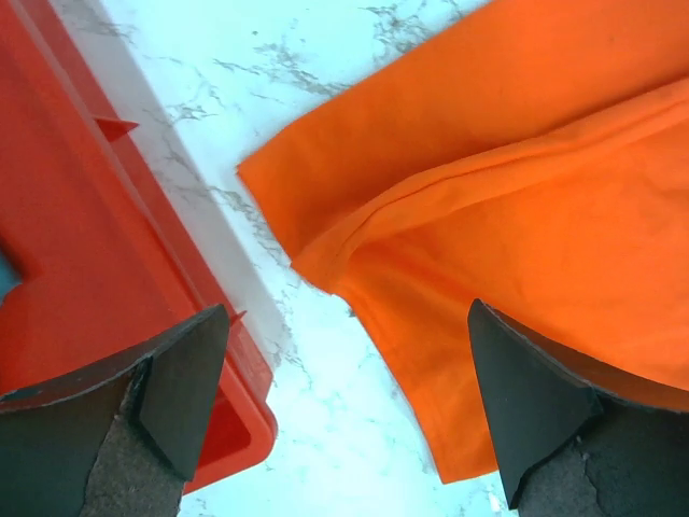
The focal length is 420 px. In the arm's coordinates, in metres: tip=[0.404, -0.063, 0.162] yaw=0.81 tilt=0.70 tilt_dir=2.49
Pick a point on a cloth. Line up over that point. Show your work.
Cloth: at (506, 169)
Where the gripper would land: (368, 248)
Error right in the picture ≈ 0.082 m
Error up in the picture ≈ 0.052 m
Picture right, in the arm's axes = (cos(yaw), sin(yaw)) = (cos(0.81), sin(0.81)) = (0.689, 0.724)
Picture up, in the arm's axes = (-sin(yaw), cos(yaw)) = (-0.724, 0.689)
Move = error right · picture right + error up · picture up = 0.082 · (0.689, 0.724) + 0.052 · (-0.724, 0.689) = (0.019, 0.095) m
New position = tip + move = (0.404, -0.063) + (0.019, 0.095) = (0.423, 0.032) m
Length of the move = √(0.019² + 0.095²) = 0.097 m
Lined up to begin with (within 0.02 m)? 0.097 ≥ 0.02, so no
